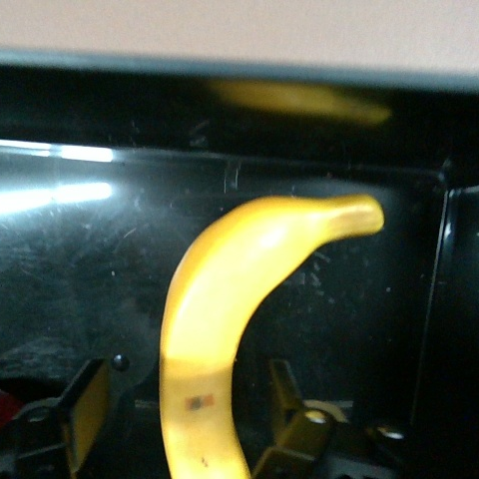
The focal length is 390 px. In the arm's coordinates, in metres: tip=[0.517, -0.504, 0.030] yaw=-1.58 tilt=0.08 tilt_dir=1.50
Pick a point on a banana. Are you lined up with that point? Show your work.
Banana: pixel (255, 244)
Where the gripper would land: (187, 390)
Offset right in the picture ≈ 0.029 m
Offset up in the picture ≈ 0.062 m
Picture right, in the arm's axes = (cos(yaw), sin(yaw)) = (cos(-1.58), sin(-1.58)) = (-0.009, -1.000)
Picture up, in the arm's axes = (-sin(yaw), cos(yaw)) = (1.000, -0.009)
Move = offset right × picture right + offset up × picture up = 0.029 × (-0.009, -1.000) + 0.062 × (1.000, -0.009) = (0.062, -0.030) m
Goal = tip + move = (0.517, -0.504) + (0.062, -0.030) = (0.579, -0.534) m
Length of the move = √(0.062² + (-0.030)²) = 0.069 m
Lined up (within 0.02 m)? 0.069 ≥ 0.02, so no
